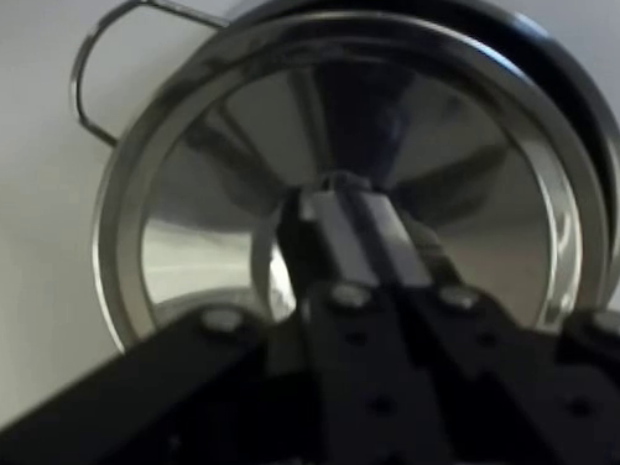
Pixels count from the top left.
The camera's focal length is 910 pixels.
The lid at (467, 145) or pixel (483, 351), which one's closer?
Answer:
pixel (483, 351)
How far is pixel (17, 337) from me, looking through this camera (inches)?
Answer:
10.9
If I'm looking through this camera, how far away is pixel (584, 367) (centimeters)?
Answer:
11.3
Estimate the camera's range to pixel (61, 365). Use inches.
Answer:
11.0
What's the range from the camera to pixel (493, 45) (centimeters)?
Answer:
18.0
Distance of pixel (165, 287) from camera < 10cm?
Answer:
No
